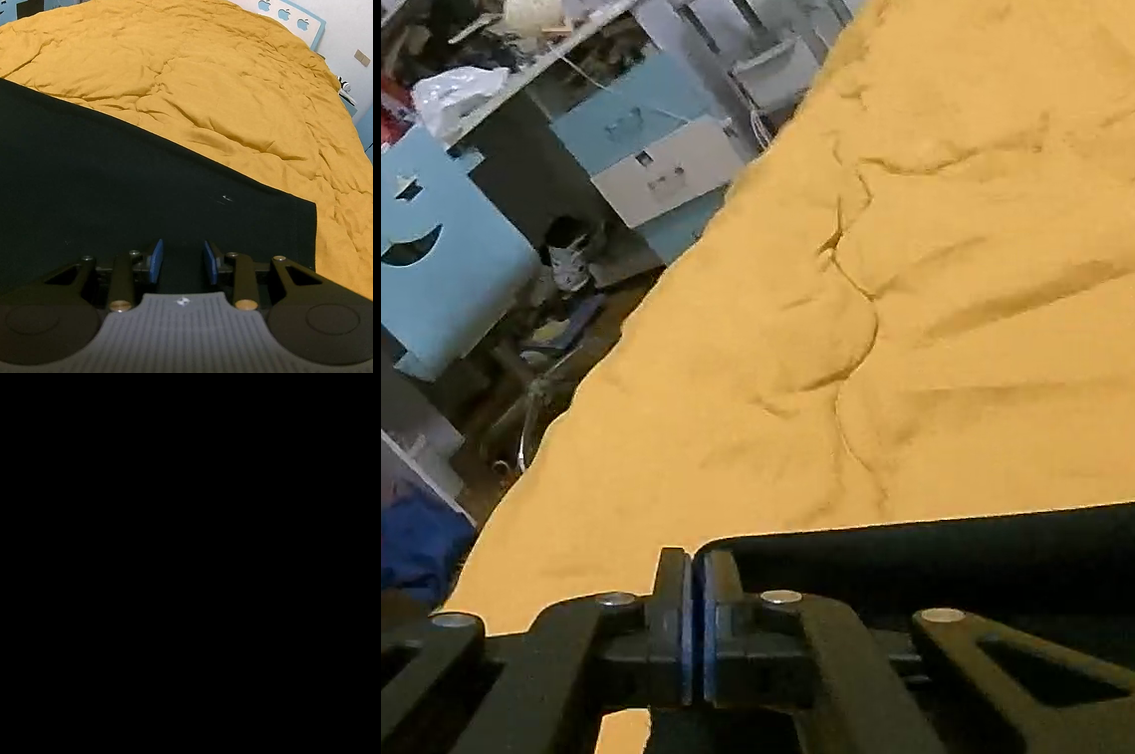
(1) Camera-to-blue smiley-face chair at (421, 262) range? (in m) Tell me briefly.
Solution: Estimated at 1.37 m.
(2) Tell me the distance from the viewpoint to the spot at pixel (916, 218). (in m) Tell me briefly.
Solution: 0.40 m.
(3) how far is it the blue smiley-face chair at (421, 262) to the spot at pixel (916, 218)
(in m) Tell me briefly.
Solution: roughly 1.24 m
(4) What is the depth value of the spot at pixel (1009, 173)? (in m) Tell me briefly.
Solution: Estimated at 0.40 m.
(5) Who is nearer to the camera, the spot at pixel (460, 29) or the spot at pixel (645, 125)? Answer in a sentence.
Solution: It looks like the spot at pixel (645, 125) is nearer.
